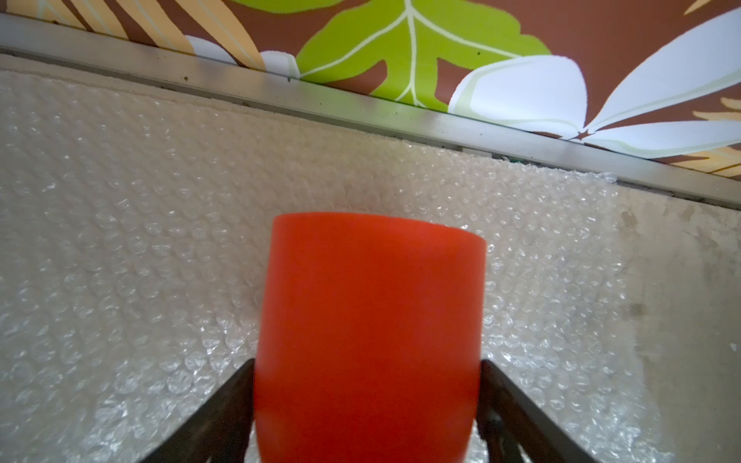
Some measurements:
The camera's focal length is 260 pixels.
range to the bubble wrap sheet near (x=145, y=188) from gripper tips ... 139 mm
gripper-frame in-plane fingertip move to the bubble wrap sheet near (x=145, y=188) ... left: 114 mm and up: 45 mm
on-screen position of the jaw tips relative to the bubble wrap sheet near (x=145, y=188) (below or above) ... below
